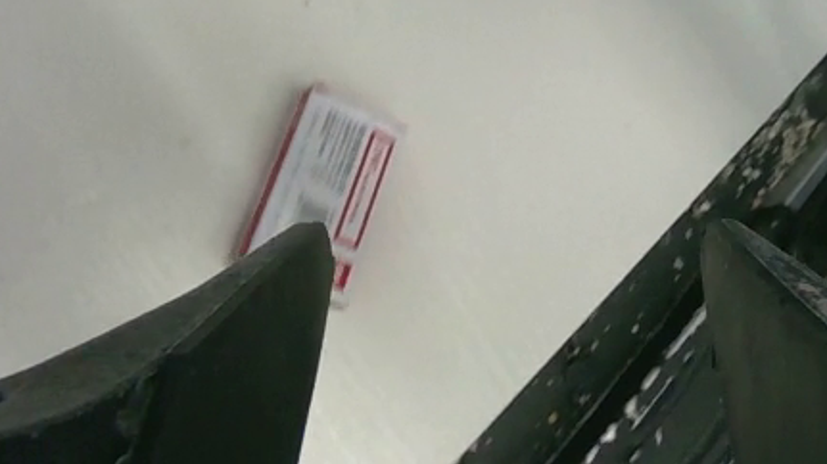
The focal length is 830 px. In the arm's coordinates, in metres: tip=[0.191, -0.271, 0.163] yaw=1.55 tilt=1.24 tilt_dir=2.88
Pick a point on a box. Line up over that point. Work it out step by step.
Box: pixel (334, 158)
Where the gripper would land: (245, 301)
Offset right in the picture ~ 0.024 m
Offset up in the picture ~ 0.050 m
Picture right, in the arm's axes = (cos(yaw), sin(yaw)) = (cos(1.55), sin(1.55)) = (0.021, 1.000)
Picture up, in the arm's axes = (-sin(yaw), cos(yaw)) = (-1.000, 0.021)
Move = offset right * picture right + offset up * picture up = 0.024 * (0.021, 1.000) + 0.050 * (-1.000, 0.021) = (-0.049, 0.025) m
Goal = tip + move = (0.191, -0.271) + (-0.049, 0.025) = (0.142, -0.246) m
Distance to move = sqrt((-0.049)**2 + 0.025**2) = 0.055 m
Already lined up (within 0.02 m)? 0.055 >= 0.02, so no
